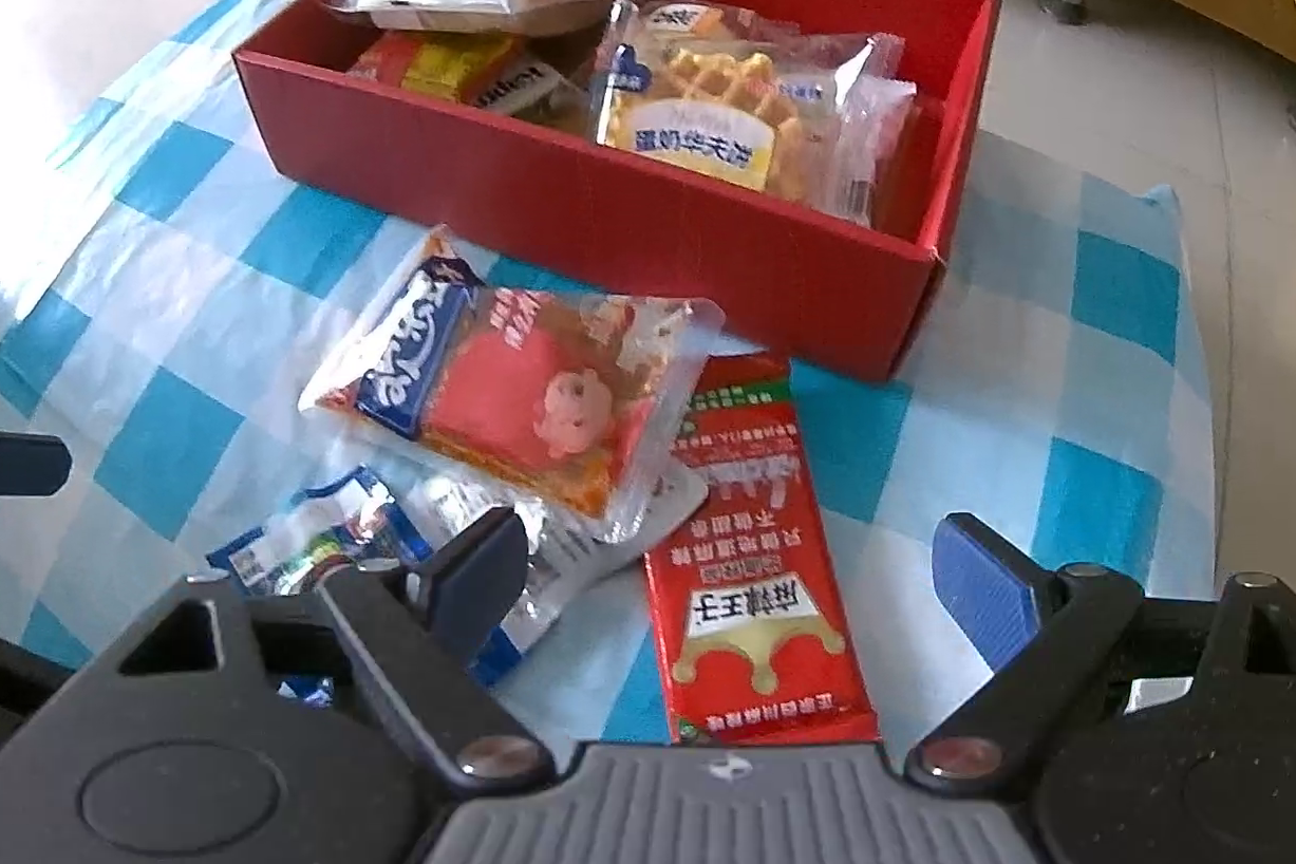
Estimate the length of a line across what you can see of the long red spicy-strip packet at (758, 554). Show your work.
Actual size ≈ 5.6 cm
Edges: (647, 574), (826, 543)
Apparent size = √((826 - 647)² + (574 - 543)²) = 182 px
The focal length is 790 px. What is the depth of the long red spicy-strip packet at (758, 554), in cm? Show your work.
Distance = focal length × actual size / apparent size = 790 × 5.6 / 182 = 24.3 cm
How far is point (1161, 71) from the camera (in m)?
0.840
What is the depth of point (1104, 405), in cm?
28.1
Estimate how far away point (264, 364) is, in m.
0.262
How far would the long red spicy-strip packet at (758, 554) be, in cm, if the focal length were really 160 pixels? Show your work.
Distance = focal length × actual size / apparent size = 160 × 5.6 / 182 = 4.9 cm
